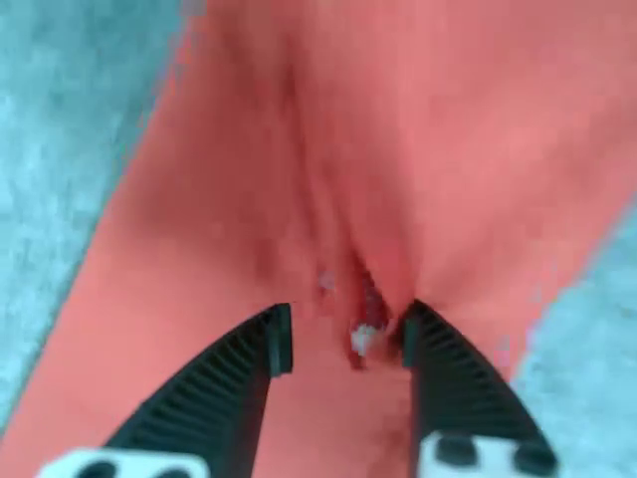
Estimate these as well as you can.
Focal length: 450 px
Question: closest to cam between point <249, 363> and point <159, 132>? Tell me briefly.
Answer: Between point <249, 363> and point <159, 132>, the one that comes first in depth is point <249, 363>.

Question: Please report the distance between the lens and point <543, 175>. Tell me briefly.
Answer: The camera sees point <543, 175> at a depth of 13.1 cm.

Question: Distance from camera to point <610, 438>: does it exceed 8 cm?
Answer: yes

Question: Is it more than 7.7 cm from the camera to point <236, 380>?
Answer: yes

Question: Camera-to-point <528, 434> range? Tell me briefly.
Answer: In camera coordinates, point <528, 434> has a depth of 8.1 cm.

Question: Please report the distance between the lens and point <466, 418>. Tell me briefly.
Answer: Point <466, 418> lies at roughly 8.5 cm from the camera.

Question: What's the 3D distance point <610, 438> to point <466, 418>? Tell me briefly.
Answer: Between point <610, 438> and point <466, 418>, the distance is 12.8 cm.

